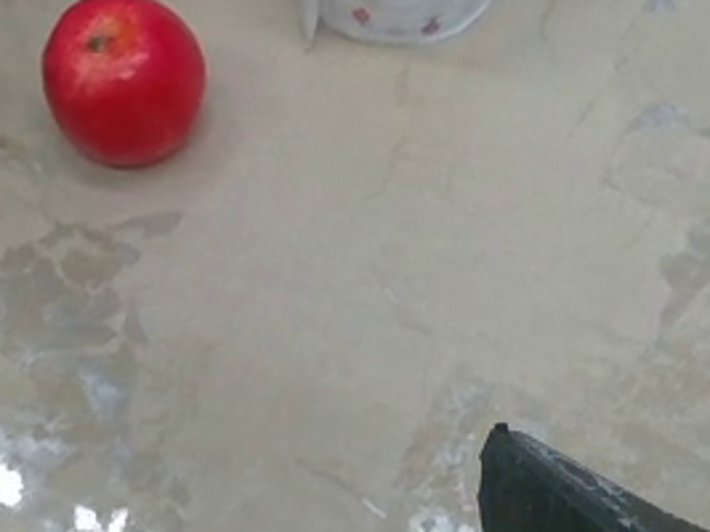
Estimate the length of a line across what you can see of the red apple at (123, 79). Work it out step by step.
Physical span ≈ 7.5 cm
Edges: (43, 79), (206, 79)
Apparent span = 206 - 43 = 163 px
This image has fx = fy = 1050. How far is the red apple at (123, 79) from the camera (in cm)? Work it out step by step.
Depth = focal length * physical span / apparent span = 1050 * 7.5 / 163 = 48.3 cm
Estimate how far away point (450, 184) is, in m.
0.497
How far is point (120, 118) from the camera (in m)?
0.474
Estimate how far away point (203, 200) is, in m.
0.510
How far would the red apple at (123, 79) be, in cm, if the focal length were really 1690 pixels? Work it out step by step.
Depth = focal length * physical span / apparent span = 1690 * 7.5 / 163 = 77.8 cm
